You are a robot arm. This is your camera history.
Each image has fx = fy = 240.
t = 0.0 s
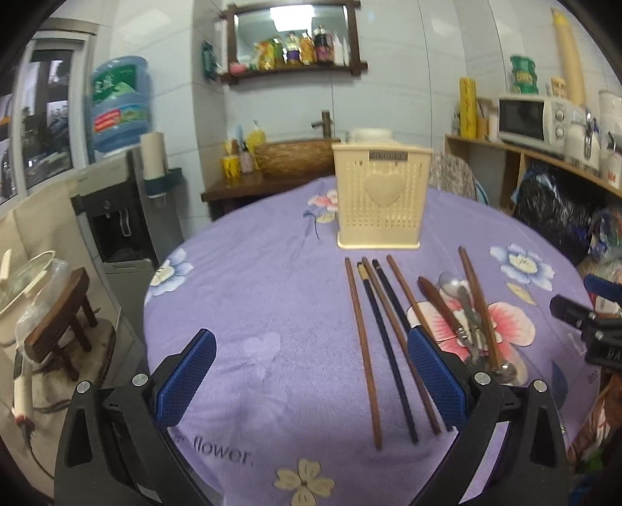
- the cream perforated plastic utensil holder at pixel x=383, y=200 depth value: 12.4 in
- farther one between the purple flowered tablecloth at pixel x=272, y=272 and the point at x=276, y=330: the purple flowered tablecloth at pixel x=272, y=272
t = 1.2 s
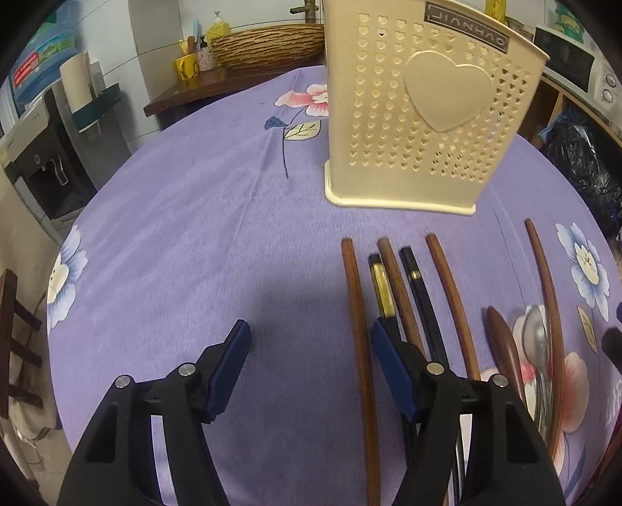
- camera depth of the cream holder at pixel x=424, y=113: 4.1 in
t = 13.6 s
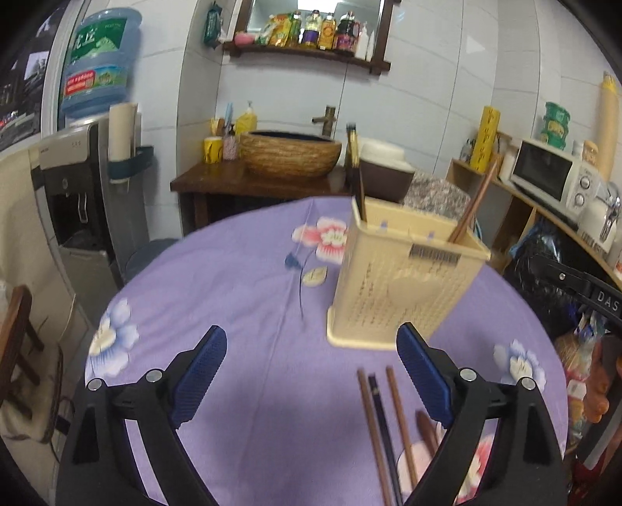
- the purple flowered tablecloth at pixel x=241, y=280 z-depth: 13.0 in
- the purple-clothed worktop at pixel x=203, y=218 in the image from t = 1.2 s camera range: 6.6 in
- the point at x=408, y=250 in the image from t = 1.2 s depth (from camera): 5.7 in
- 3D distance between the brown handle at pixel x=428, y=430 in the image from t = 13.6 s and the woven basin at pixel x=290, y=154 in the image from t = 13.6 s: 29.0 in
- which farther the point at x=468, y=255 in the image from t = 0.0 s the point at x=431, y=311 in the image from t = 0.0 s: the point at x=468, y=255 in the image from t = 0.0 s
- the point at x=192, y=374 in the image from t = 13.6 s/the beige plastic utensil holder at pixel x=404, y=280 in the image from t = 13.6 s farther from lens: the beige plastic utensil holder at pixel x=404, y=280 in the image from t = 13.6 s
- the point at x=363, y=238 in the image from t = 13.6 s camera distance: 7.3 in
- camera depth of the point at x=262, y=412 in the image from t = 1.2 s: 3.9 in
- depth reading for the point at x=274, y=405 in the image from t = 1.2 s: 3.9 in
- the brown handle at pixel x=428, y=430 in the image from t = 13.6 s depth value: 6.8 in
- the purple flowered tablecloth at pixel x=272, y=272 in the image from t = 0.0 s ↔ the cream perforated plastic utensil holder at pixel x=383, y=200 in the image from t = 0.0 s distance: 7.2 in
